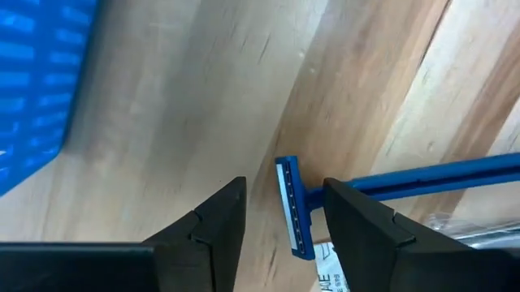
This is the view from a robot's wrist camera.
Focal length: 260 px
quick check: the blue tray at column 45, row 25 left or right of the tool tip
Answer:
Left.
